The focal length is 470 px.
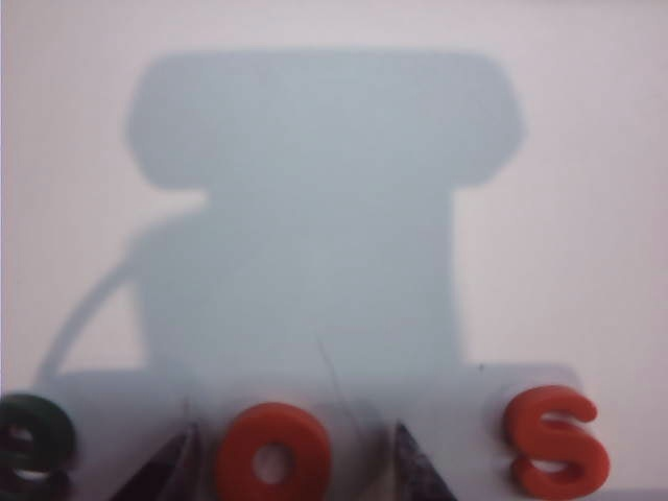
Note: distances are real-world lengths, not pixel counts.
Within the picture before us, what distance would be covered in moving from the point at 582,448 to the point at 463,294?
0.041 m

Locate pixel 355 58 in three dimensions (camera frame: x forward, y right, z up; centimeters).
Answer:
(10.2, 0.3, 4.1)

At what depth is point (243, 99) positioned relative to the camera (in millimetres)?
102

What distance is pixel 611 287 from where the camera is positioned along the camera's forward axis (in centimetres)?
10.6

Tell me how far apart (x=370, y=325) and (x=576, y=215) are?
5.2 cm

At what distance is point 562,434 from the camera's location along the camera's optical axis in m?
0.101

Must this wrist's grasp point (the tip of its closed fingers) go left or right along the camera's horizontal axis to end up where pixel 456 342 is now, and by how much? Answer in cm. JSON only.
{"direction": "right", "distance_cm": 3.5}

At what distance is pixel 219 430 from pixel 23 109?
3.15 inches

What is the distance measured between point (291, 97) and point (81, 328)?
0.067 meters

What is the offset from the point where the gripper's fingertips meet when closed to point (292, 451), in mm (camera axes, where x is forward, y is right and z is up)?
(4, -1, -5)

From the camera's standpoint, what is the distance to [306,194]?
0.103 m

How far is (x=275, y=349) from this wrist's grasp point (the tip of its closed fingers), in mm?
18

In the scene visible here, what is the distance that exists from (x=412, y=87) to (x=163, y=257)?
0.214 ft

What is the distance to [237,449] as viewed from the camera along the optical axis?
9.9 cm

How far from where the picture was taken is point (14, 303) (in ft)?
0.332

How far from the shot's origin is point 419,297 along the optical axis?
0.343 ft

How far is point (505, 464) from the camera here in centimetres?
10.7

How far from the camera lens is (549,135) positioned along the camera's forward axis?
105 millimetres

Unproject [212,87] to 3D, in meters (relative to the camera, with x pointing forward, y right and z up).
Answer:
(0.101, -0.027, 0.034)

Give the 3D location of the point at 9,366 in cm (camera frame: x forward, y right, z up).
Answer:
(10.2, -7.1, -2.5)

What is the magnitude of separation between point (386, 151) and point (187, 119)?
0.142ft
